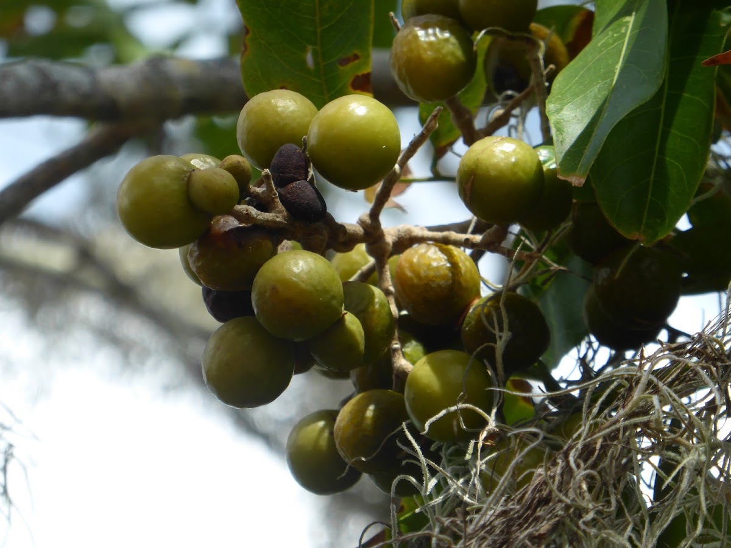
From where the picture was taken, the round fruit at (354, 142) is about 23.6 cm away.
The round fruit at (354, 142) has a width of 1.8 cm.
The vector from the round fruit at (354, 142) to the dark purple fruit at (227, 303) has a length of 4.1 cm.
